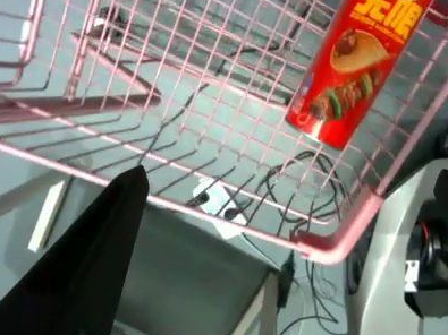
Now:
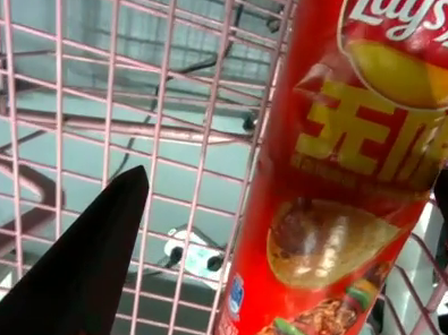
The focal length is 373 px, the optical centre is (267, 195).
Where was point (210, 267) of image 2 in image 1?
[226, 216]
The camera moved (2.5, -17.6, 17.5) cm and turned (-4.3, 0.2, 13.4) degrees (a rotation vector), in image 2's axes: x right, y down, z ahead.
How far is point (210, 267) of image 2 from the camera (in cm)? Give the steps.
In image 1: (226, 216)
Lens distortion: small
Without the rotation = (226, 216) rotated by (4.3, -0.2, -13.4) degrees = (228, 197)
Shift in y = 197 - 267 = -70 px
Pixels from centre = 197 - 195 = 2 px
Depth = (focal length * move down - pixels from centre * move ahead) / shift = (373 * (-17.6) - 2 * 17.5) / (-70) = (-6564.8 - 35) / (-70) = -6599.8 / (-70) = 94.3 cm
